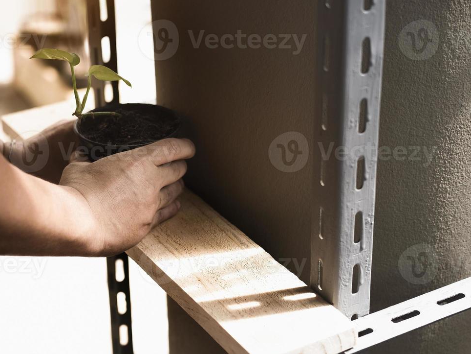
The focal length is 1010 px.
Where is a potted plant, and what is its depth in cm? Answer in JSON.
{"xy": [114, 117], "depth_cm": 95.1}
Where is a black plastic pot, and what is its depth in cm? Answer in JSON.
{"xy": [114, 148], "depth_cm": 89.5}
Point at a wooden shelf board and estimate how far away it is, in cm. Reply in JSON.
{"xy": [232, 286], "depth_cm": 81.8}
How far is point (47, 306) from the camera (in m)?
1.89
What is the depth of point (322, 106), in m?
0.74
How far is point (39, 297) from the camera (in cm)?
192.3
